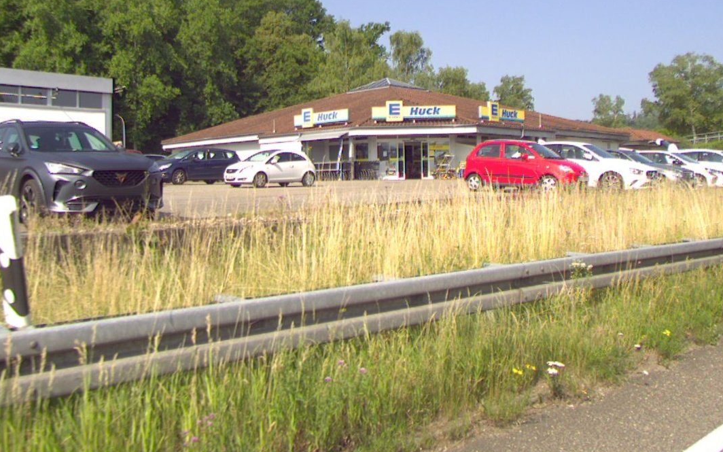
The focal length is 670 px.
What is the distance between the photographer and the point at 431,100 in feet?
153

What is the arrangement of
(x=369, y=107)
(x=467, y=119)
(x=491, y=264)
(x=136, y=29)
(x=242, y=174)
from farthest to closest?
(x=136, y=29), (x=369, y=107), (x=467, y=119), (x=242, y=174), (x=491, y=264)

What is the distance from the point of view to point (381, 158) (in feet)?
148

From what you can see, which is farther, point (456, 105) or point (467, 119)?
point (456, 105)

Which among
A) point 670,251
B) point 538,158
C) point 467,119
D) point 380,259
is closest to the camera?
point 380,259

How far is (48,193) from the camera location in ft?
26.9

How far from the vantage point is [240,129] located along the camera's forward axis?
50132mm

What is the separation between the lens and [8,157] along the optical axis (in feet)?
29.7

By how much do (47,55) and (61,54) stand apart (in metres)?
1.39

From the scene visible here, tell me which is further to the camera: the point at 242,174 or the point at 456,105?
the point at 456,105

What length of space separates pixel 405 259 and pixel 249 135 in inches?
1707

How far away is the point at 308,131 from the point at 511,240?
3518 cm

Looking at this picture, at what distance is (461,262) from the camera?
6863 millimetres

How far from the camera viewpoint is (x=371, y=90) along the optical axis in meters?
54.3

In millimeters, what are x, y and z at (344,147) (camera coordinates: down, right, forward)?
(-4857, -1115, 42877)

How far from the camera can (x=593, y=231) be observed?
778 centimetres

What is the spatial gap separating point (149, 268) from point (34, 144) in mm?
4322

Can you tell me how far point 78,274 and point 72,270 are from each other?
0.31 ft

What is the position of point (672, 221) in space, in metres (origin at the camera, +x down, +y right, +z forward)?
(-0.09, 4.29, 10.01)

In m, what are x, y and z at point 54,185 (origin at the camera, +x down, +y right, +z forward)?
(-0.47, -3.89, 8.16)

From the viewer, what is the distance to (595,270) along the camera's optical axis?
248 inches

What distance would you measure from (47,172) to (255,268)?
3.44 meters

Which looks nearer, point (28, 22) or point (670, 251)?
point (670, 251)
